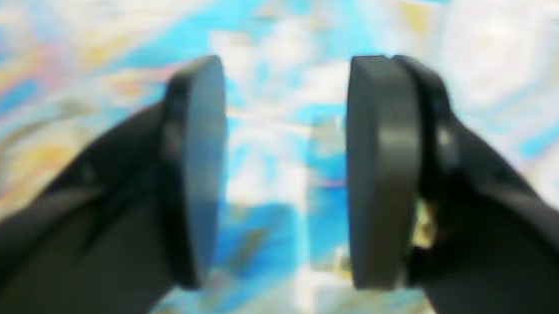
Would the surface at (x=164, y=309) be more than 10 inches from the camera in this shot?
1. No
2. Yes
1. No
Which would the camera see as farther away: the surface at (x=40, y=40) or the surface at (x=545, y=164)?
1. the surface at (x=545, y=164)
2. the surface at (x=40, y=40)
2. the surface at (x=40, y=40)
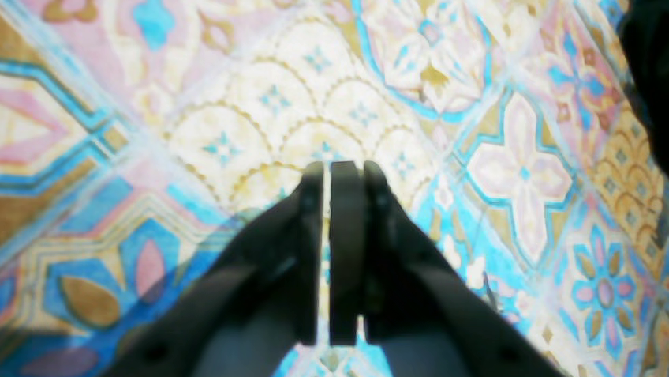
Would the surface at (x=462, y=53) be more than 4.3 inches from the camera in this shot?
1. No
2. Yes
2. Yes
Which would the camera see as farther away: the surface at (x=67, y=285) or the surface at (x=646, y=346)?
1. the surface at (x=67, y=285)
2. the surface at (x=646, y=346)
2. the surface at (x=646, y=346)
